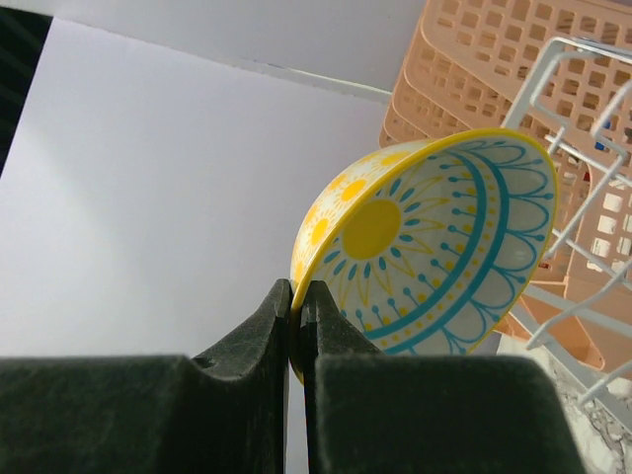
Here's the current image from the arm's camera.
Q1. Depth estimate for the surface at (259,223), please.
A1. Looks like 67.1 cm.

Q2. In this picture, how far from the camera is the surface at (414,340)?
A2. Roughly 18.8 cm.

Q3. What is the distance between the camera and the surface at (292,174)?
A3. It's about 67.5 cm away.

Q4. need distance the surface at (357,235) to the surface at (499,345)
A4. Around 51.3 cm.

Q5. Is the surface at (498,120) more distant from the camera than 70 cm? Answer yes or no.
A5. no

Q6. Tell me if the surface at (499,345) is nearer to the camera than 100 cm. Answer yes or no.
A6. yes

